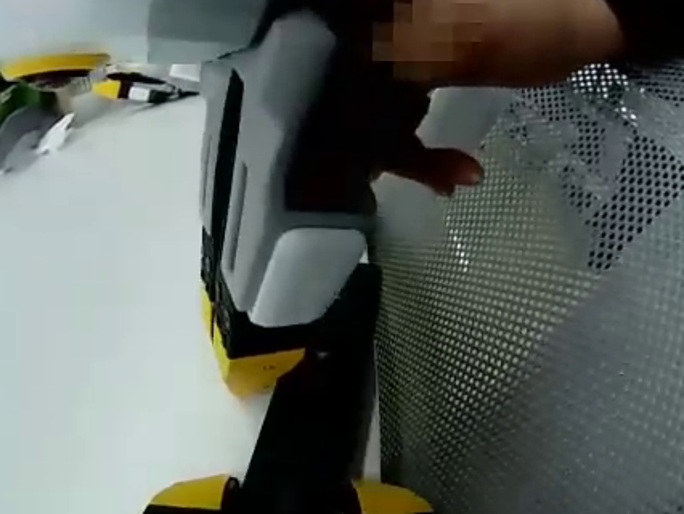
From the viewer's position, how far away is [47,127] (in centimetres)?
34.8

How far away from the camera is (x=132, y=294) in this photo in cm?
17.1

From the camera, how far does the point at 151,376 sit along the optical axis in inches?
5.35

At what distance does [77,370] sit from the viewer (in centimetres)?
13.0

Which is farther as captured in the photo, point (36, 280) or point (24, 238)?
point (24, 238)

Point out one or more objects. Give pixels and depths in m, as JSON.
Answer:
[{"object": "black remote", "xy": [301, 460], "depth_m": 0.103}]

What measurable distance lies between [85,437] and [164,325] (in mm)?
73

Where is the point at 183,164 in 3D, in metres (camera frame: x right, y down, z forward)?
(-0.146, -0.093, 0.290)

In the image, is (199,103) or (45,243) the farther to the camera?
(199,103)

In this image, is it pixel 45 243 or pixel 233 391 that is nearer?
pixel 233 391

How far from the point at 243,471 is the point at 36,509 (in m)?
0.108

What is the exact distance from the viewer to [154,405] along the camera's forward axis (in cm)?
12.5

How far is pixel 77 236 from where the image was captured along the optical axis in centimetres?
20.7

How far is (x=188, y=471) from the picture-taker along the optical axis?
4.19 inches

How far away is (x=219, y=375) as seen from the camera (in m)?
0.142

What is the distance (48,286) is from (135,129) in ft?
0.962

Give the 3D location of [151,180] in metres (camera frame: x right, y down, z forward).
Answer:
(-0.168, -0.075, 0.268)

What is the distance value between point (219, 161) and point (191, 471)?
118 mm
